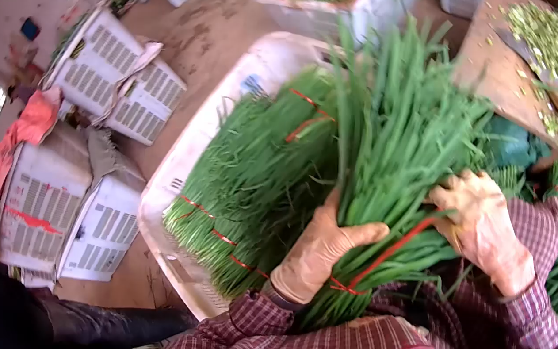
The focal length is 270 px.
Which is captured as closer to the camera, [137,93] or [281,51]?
[281,51]

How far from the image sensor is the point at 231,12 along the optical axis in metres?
1.602

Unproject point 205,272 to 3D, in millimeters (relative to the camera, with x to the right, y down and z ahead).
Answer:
(-190, 249, 648)

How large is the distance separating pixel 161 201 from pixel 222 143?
0.248 meters

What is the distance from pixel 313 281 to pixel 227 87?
0.598 metres

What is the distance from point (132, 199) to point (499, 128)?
1.313m

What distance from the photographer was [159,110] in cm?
128.6

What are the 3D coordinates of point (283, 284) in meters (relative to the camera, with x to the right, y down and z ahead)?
(0.003, 0.133, 0.312)

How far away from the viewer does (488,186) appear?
23.6 cm

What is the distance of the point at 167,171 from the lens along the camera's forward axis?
0.723 meters

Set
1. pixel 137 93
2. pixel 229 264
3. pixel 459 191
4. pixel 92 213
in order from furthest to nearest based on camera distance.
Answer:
pixel 137 93
pixel 92 213
pixel 229 264
pixel 459 191

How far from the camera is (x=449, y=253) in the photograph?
286 mm

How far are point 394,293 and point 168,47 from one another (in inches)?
82.52

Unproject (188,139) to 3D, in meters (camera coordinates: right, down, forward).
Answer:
(-0.252, -0.094, 0.721)

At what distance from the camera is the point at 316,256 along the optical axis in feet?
0.999

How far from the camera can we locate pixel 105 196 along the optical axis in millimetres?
925

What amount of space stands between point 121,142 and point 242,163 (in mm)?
1088

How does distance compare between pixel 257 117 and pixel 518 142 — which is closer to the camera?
pixel 518 142

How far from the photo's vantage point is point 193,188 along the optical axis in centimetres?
73.9

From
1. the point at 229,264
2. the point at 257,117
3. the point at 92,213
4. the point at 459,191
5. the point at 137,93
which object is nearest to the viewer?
the point at 459,191

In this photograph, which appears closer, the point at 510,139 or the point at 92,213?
the point at 510,139

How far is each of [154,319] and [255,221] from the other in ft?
1.527

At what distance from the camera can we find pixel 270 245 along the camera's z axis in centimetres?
58.4
